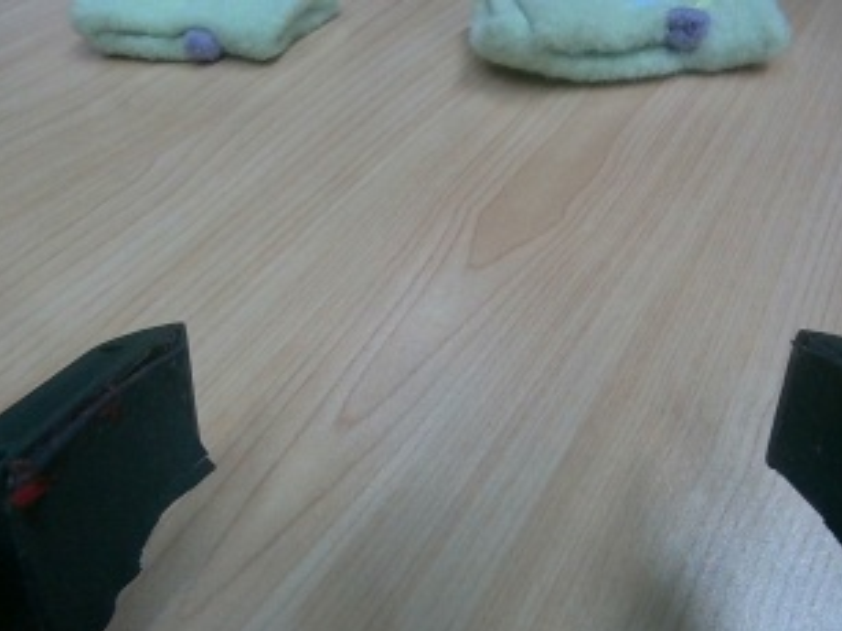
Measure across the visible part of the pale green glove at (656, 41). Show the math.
Actual size ≈ 11.7 cm
Opposite edges: (470, 41), (788, 41)
Size in pixels = 788 − 470 = 318 px
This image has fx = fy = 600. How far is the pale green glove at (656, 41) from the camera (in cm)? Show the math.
Distance = focal length × actual size / size in pixels = 600 × 11.7 / 318 = 22.1 cm
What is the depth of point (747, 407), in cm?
13.4
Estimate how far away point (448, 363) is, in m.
0.149
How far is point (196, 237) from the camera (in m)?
0.189
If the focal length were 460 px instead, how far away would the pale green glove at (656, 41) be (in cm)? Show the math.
Distance = focal length × actual size / size in pixels = 460 × 11.7 / 318 = 16.9 cm
